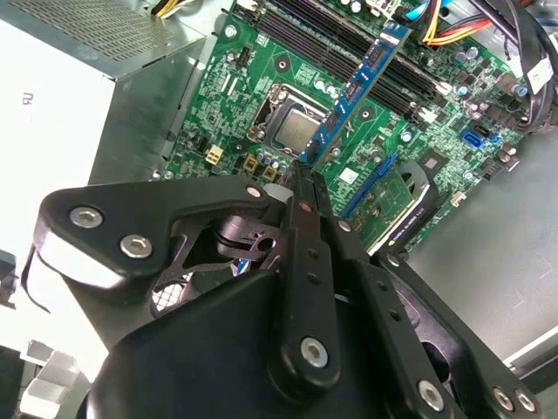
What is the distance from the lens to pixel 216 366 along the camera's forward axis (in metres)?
0.062

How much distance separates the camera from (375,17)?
0.765 feet

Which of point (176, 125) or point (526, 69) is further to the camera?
point (176, 125)

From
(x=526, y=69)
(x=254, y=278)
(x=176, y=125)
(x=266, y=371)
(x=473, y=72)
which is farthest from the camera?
(x=176, y=125)

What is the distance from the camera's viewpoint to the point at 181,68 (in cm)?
22.9

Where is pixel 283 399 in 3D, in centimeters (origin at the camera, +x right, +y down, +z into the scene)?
(0.1, 3.5, 6.2)

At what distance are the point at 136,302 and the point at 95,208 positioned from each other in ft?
0.076

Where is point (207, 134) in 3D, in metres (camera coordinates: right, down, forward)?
(-0.059, -0.060, 0.289)

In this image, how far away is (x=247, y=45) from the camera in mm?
251

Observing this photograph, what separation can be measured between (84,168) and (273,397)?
0.132 m

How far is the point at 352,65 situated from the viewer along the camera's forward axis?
0.819 ft

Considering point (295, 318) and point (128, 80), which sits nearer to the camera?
point (295, 318)

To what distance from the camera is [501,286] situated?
0.780ft

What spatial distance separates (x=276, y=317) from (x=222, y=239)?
0.045 meters

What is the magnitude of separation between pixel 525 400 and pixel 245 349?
0.072 meters

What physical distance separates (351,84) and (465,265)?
187 millimetres

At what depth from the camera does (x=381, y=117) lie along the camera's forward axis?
27.3 centimetres

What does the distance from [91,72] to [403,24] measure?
18.6 cm

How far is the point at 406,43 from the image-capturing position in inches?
9.57

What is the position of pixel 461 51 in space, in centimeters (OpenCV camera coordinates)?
(13.1, -11.1, 24.3)

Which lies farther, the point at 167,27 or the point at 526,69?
the point at 167,27

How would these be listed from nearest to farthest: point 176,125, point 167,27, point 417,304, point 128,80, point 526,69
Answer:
1. point 417,304
2. point 128,80
3. point 526,69
4. point 167,27
5. point 176,125

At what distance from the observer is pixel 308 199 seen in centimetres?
14.0
